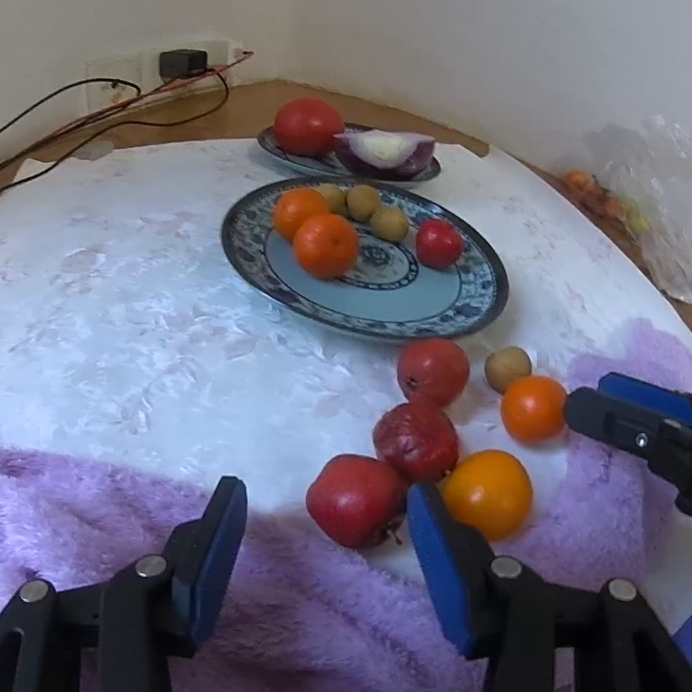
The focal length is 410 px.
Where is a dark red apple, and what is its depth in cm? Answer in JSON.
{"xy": [415, 435], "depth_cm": 14.0}
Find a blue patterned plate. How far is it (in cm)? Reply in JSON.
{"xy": [389, 296], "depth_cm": 22.1}
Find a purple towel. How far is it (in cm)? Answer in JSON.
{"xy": [330, 681], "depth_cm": 8.9}
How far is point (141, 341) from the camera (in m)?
0.18
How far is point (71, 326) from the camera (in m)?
0.18
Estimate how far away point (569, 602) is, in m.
0.06
